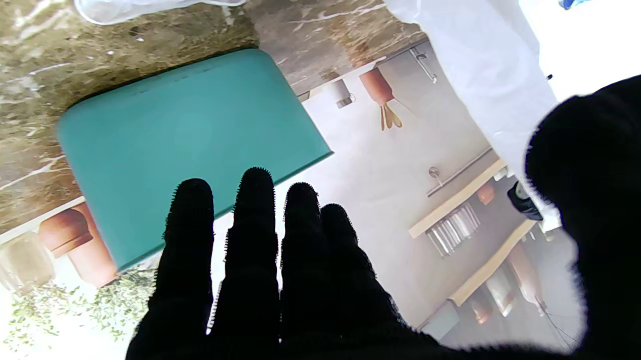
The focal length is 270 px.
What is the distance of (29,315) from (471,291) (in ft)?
3.25

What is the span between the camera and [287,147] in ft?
0.93

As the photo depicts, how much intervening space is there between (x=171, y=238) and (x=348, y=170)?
629 millimetres

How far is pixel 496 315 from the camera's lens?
0.76 meters

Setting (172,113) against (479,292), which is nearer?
(172,113)

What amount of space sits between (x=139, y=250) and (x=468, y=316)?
826 mm

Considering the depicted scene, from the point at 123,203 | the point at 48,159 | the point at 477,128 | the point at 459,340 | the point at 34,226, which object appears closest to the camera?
the point at 123,203

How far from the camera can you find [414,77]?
818 millimetres

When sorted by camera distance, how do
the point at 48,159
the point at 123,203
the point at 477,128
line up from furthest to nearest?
the point at 477,128
the point at 48,159
the point at 123,203

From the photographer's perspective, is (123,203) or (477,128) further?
(477,128)

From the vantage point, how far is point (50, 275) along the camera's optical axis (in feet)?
1.63

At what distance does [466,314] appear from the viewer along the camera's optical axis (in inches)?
28.89

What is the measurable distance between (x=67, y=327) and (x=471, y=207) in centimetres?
98.4

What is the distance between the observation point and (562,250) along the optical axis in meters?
0.89

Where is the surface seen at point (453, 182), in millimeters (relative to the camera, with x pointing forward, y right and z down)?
(789, 411, 10)

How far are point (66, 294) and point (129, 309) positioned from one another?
11.1 centimetres

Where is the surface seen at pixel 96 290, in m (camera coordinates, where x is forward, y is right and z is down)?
(0.519, -0.411, 0.214)

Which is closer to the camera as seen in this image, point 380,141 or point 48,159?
point 48,159

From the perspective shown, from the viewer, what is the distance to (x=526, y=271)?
0.82m

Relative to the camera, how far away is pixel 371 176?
72.2cm

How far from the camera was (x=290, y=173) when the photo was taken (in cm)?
27.6

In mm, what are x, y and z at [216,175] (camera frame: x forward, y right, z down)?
(253, -87, -3)

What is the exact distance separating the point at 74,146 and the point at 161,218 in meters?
0.10
